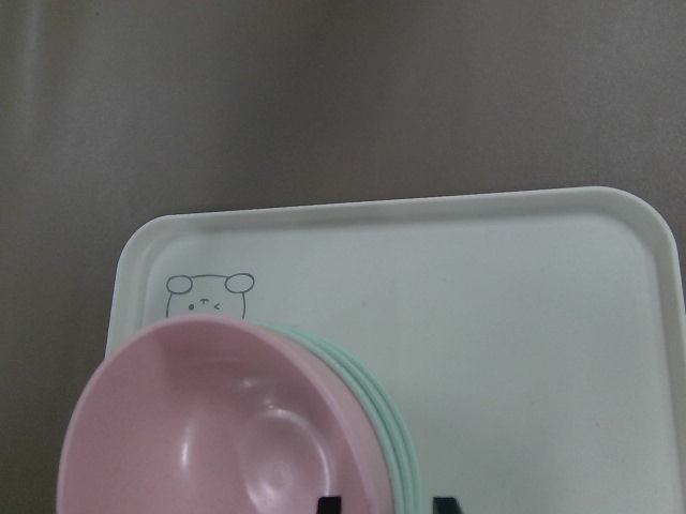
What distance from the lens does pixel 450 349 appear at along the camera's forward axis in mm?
254

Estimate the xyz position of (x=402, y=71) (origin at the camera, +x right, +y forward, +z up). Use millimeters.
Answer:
(35, 299, 111)

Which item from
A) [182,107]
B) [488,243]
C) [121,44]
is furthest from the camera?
[121,44]

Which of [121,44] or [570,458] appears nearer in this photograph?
[570,458]

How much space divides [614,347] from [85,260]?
1.053 ft

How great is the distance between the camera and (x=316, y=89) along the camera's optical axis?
1.027 ft

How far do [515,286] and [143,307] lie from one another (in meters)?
0.221

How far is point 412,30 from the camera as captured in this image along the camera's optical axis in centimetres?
30.4

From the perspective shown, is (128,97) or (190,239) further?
(128,97)

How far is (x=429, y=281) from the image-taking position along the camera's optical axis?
0.871 feet

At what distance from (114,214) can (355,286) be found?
17.8cm

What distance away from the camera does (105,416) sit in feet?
0.659

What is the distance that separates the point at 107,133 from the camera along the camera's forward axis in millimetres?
353

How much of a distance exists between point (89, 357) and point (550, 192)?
0.956ft

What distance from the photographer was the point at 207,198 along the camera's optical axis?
0.318 metres

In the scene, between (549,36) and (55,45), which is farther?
(55,45)

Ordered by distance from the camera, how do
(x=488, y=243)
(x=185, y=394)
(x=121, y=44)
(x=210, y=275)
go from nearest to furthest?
(x=185, y=394) < (x=488, y=243) < (x=210, y=275) < (x=121, y=44)

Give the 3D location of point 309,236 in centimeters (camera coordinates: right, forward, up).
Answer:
(-2.1, 29.0, 1.1)

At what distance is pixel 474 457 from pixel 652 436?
0.080 meters

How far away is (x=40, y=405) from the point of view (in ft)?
1.047

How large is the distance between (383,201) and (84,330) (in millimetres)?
211

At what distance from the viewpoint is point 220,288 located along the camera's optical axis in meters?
0.298

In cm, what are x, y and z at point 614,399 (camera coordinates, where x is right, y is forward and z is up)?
(12.6, 23.0, -6.7)
